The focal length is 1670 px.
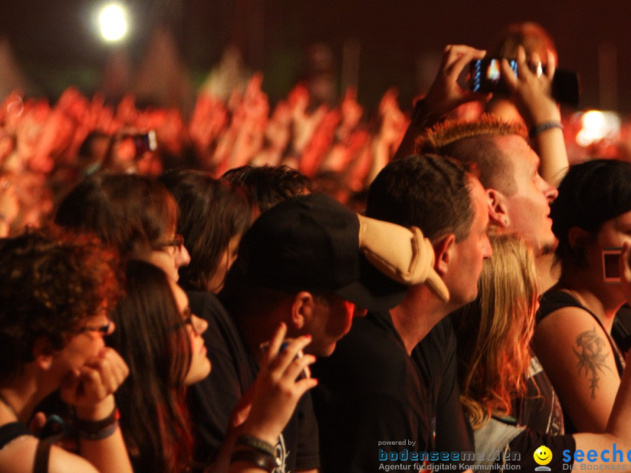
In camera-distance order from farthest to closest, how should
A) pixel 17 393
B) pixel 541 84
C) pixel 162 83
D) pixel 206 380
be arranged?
1. pixel 162 83
2. pixel 541 84
3. pixel 206 380
4. pixel 17 393

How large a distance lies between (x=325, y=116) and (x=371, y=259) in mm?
13607

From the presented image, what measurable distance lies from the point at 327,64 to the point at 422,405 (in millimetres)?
18071

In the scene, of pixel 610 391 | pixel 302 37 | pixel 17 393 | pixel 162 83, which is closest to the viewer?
pixel 17 393

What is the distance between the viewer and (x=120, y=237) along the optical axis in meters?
4.91

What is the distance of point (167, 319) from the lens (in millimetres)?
4000

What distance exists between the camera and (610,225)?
5.99 meters

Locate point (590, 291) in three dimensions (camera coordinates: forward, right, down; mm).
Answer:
(5983, 985, 196)

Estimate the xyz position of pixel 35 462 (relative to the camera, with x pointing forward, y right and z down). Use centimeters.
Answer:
(319, -53, 43)

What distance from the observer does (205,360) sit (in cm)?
403

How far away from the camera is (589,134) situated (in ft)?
80.2

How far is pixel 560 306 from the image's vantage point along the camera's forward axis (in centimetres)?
571

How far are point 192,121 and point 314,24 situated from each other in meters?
13.1

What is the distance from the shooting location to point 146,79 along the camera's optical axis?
24.0m

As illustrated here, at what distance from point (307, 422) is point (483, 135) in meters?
2.60

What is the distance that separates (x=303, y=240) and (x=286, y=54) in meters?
26.9

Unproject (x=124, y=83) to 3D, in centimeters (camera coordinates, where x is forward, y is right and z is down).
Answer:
(2443, -278, -224)

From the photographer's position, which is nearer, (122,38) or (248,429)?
(248,429)

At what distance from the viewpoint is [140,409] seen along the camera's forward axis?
12.8 feet

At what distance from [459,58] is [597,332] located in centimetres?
163

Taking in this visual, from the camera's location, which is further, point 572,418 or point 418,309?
point 572,418

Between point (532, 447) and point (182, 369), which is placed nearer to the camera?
point (182, 369)

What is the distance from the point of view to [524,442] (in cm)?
485
